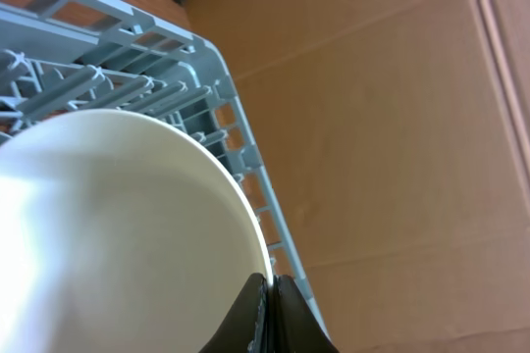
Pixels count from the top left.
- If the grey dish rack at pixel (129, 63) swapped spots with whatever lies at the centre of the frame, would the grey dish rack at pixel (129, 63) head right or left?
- right
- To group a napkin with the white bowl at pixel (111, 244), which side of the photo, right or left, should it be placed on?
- left
